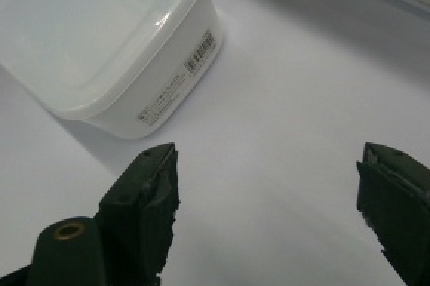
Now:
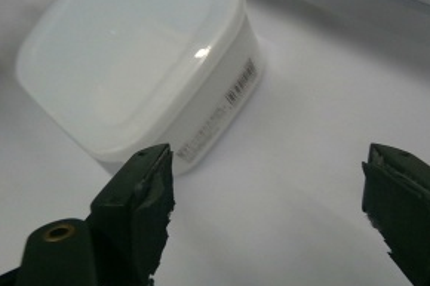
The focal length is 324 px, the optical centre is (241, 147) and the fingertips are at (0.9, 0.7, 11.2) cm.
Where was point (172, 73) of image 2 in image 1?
[132, 39]
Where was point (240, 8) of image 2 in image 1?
out of view
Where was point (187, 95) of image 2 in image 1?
[146, 60]
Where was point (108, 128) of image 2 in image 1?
[69, 88]
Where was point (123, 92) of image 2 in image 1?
[85, 56]
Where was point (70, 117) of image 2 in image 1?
[32, 77]
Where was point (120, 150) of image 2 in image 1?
[80, 109]
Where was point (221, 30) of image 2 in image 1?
[179, 0]
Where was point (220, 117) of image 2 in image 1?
[180, 84]
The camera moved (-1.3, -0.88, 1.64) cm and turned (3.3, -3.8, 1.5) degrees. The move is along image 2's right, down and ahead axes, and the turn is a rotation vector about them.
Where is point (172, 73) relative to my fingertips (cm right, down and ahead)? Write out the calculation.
In image 1: (132, 39)
Lens distortion: small, but the parallax is too slight for a reliable depth
Depth ≈ 15.0 cm
Right of the camera = (x - centre x) × depth / focal length = (172 - 241) × 15.0 / 324 = -3.2 cm
Down from the camera = (y - centre y) × depth / focal length = (73 - 147) × 15.0 / 324 = -3.4 cm
From the fingertips = (right, down, depth) - fingertips = (-3.2, -3.4, 15.0) - (0.9, 0.7, 11.2) = (-4.1, -4.1, 3.8) cm
Would closing now pinch that exact spot? no
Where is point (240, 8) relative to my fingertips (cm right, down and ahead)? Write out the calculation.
In image 1: out of view, so can't triangulate
Depth ≈ 15.3 cm
Right of the camera = (x - centre x) × depth / focal length = (240 - 241) × 15.3 / 324 = 0.0 cm
Down from the camera = (y - centre y) × depth / focal length = (8 - 147) × 15.3 / 324 = -6.6 cm
From the fingertips = (right, down, depth) - fingertips = (0.0, -6.6, 15.3) - (0.9, 0.7, 11.2) = (-0.9, -7.3, 4.1) cm
Would closing now pinch that exact spot? no
